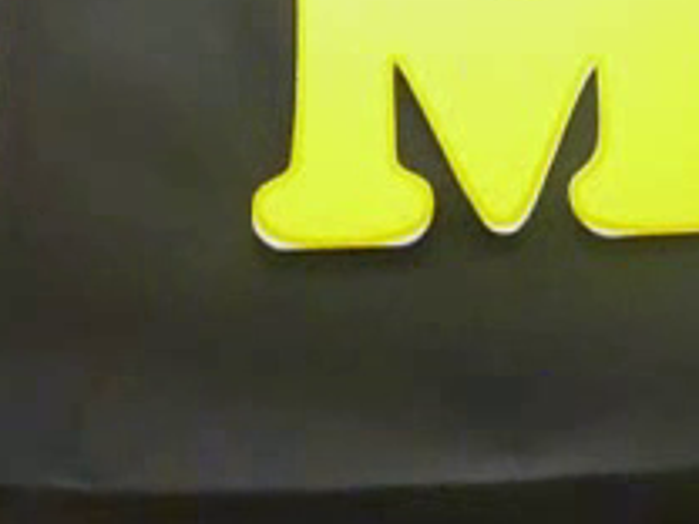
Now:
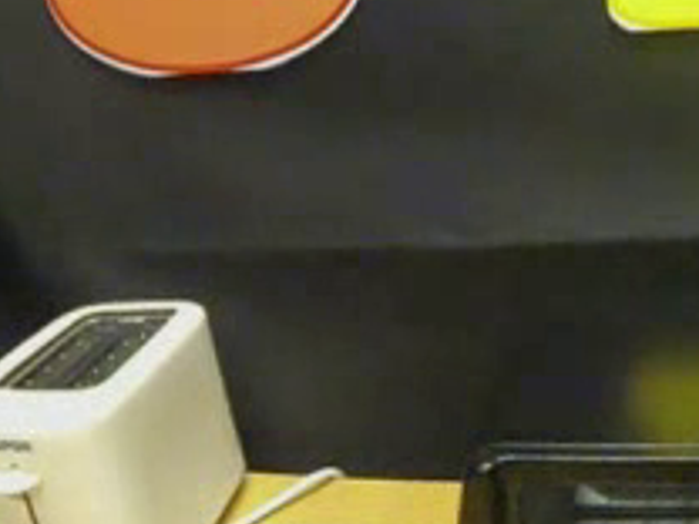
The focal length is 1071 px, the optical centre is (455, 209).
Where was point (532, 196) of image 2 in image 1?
[152, 434]
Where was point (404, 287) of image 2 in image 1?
out of view
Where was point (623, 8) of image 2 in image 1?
[270, 222]
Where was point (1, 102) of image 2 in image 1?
out of view
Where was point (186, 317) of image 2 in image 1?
out of view
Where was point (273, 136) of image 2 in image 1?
out of view
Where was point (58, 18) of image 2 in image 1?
out of view
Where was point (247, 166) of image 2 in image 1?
out of view
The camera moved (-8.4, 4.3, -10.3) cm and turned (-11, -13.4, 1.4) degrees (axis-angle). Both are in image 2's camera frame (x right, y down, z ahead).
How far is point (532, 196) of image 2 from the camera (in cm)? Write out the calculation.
Match in image 1: (152, 434)
Lens distortion: too large to triangulate
Estimated depth ≈ 75.5 cm
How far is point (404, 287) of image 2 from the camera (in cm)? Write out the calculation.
Match in image 1: out of view, so can't triangulate
Estimated depth ≈ 77.5 cm
